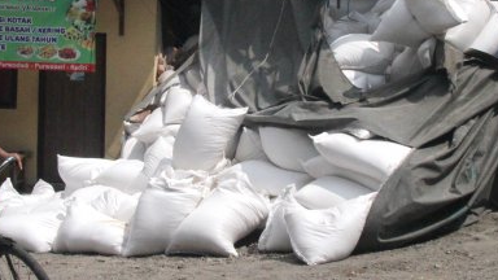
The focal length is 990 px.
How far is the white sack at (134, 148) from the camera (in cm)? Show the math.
Edges: (121, 148), (146, 148)
True span ≈ 22.9 cm
Span in the image = 146 - 121 = 25 px
Depth = focal length × true span / span in the image = 990 × 22.9 / 25 = 906.8 cm
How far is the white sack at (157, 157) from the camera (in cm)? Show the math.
Edges: (175, 139), (143, 171)
True span ≈ 38.4 cm
Span in the image = √((175 - 143)² + (171 - 139)²) = 45 px
Depth = focal length × true span / span in the image = 990 × 38.4 / 45 = 844.8 cm
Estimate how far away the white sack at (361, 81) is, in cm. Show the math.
Edges: (342, 73), (385, 80)
True span ≈ 34.7 cm
Span in the image = √((385 - 342)² + (80 - 73)²) = 44 px
Depth = focal length × true span / span in the image = 990 × 34.7 / 44 = 780.8 cm
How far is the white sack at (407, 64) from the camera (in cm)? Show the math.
Edges: (387, 68), (423, 68)
True span ≈ 26.8 cm
Span in the image = 423 - 387 = 36 px
Depth = focal length × true span / span in the image = 990 × 26.8 / 36 = 737.0 cm
